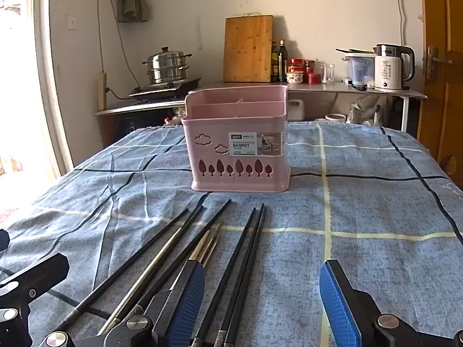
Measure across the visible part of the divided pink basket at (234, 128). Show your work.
True size ≈ 14.2 cm
Opposite edges: (186, 142), (285, 138)
Size in pixels = √((285 − 186)² + (142 − 138)²) = 99 px
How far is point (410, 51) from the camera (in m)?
1.095
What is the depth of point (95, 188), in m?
0.453
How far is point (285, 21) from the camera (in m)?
1.536
